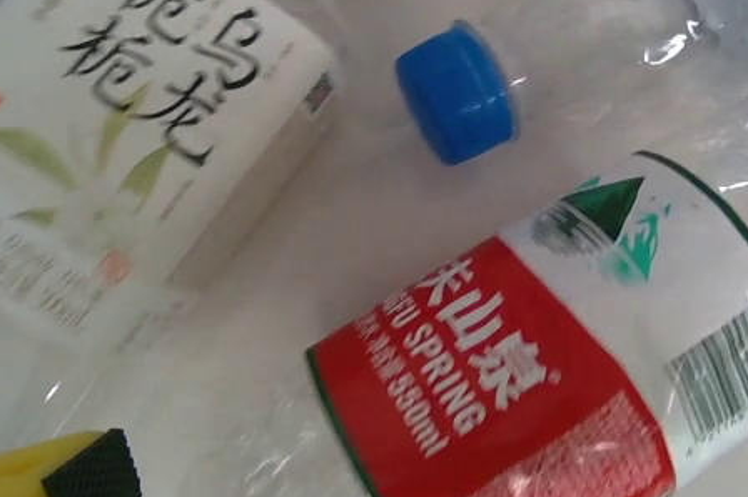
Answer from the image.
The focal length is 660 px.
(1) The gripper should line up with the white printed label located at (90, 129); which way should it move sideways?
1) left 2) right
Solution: 1) left
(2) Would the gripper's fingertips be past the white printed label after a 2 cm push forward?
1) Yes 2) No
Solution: 2) No
